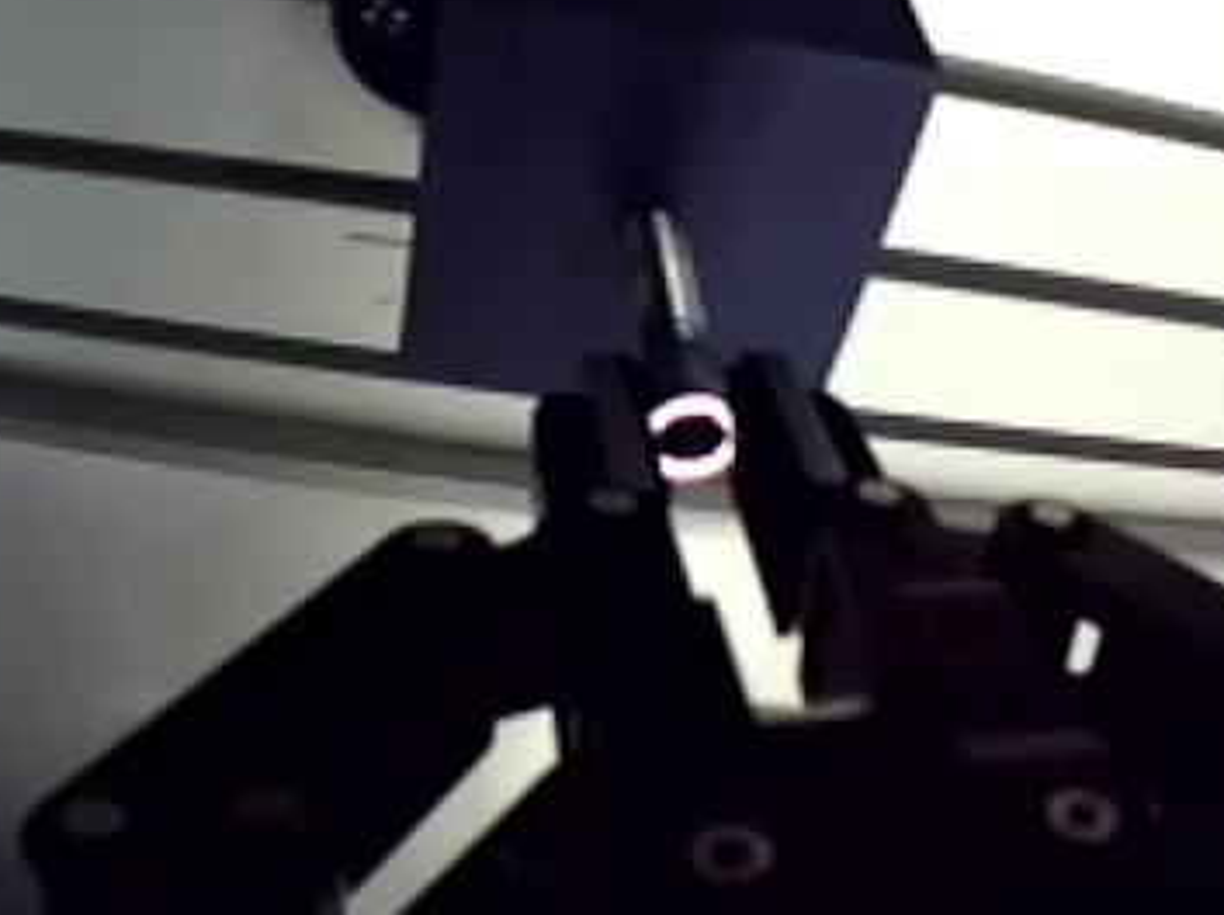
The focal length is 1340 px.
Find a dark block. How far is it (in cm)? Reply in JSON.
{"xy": [681, 67], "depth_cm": 18.8}
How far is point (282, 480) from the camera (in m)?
0.336
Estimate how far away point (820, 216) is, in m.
0.202
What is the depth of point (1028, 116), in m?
0.267
